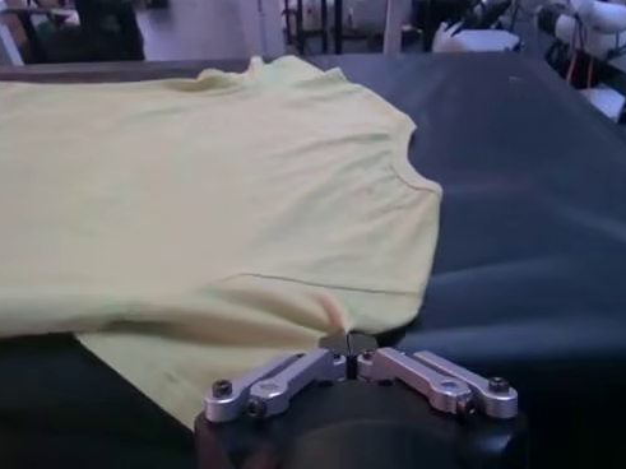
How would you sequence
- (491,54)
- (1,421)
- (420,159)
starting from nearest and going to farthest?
(1,421) < (420,159) < (491,54)

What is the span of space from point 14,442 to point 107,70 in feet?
2.04

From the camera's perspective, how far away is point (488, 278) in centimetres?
31.0

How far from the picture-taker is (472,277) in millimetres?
312

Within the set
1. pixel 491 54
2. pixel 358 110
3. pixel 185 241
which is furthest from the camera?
pixel 491 54

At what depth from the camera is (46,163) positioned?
1.548 feet

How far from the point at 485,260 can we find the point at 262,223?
18.9 cm

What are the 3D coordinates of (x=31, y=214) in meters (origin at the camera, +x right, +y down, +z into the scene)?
(-0.263, -0.018, 0.397)

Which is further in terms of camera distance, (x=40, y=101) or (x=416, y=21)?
(x=416, y=21)

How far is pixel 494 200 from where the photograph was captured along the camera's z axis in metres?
0.39

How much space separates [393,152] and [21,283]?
0.36 meters

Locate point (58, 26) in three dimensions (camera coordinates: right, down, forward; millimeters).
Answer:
(-1102, -901, 1847)

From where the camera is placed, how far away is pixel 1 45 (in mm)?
1172

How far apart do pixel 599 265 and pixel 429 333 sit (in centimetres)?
15.6

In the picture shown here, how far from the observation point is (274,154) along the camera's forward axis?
1.522ft

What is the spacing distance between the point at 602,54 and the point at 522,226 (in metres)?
1.88

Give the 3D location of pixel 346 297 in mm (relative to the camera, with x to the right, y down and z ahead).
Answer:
(24, 45, 299)

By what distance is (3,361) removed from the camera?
28.0cm

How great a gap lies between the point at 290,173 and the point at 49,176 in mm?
256

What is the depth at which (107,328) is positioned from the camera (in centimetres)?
29.2

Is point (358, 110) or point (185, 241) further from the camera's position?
point (358, 110)

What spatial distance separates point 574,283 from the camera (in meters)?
0.30
